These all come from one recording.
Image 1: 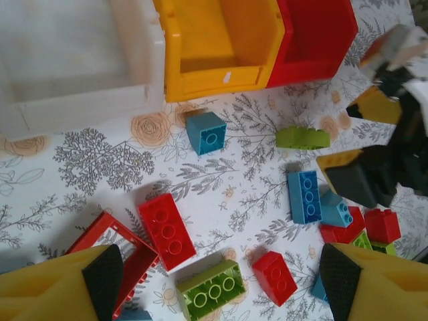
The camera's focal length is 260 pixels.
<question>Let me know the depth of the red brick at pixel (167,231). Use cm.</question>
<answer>23.8 cm</answer>
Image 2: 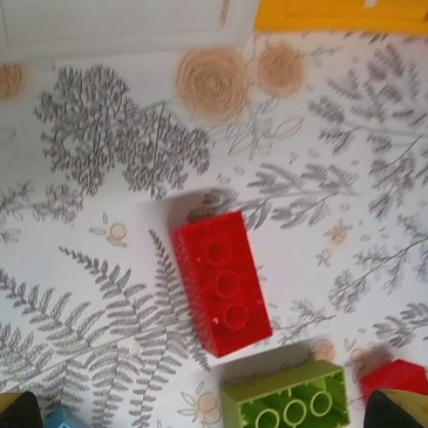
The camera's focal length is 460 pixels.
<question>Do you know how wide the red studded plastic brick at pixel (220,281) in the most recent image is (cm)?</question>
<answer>3.5 cm</answer>
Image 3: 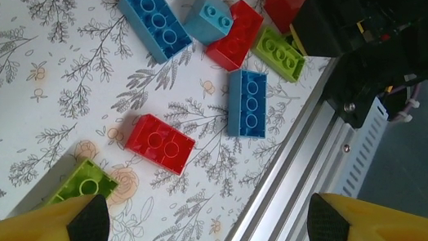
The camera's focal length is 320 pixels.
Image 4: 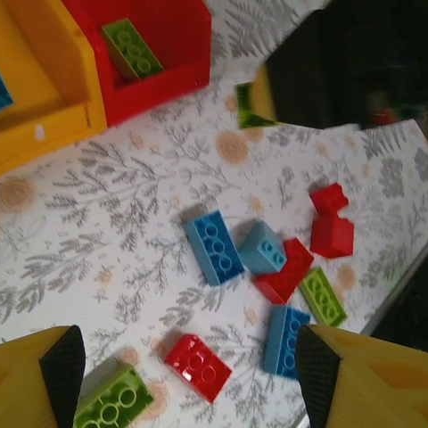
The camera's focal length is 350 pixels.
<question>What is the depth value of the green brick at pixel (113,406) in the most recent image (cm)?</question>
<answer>25.0 cm</answer>
